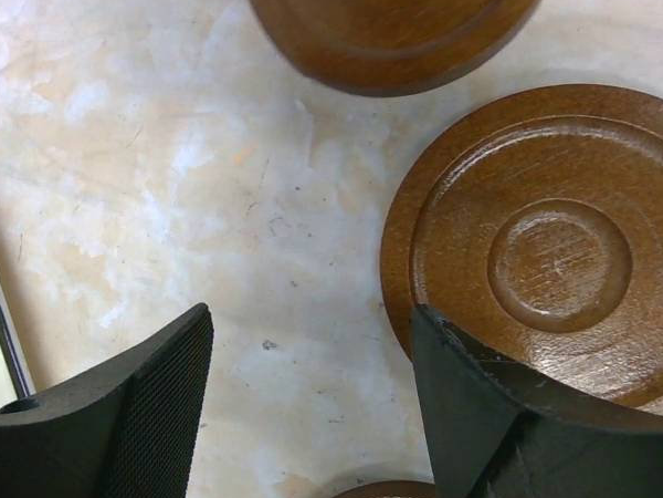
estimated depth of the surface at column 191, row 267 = 191 millimeters
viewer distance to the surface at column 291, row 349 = 180 millimeters
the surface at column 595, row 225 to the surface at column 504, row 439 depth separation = 69 millimeters
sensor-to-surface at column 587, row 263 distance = 149 millimeters
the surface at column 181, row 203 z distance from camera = 192 millimeters
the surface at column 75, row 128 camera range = 205 millimeters
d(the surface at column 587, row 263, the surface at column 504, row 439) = 90 millimeters
